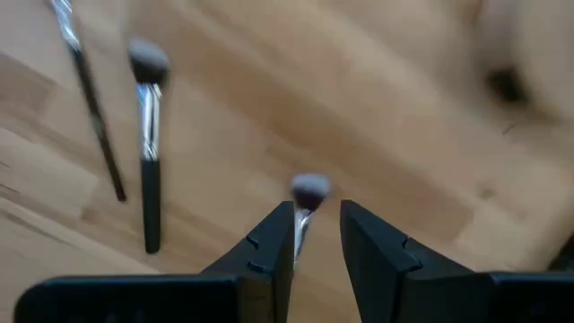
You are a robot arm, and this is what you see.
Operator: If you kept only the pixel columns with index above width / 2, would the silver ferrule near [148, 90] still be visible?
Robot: No.
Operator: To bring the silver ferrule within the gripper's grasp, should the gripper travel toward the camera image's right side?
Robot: No.
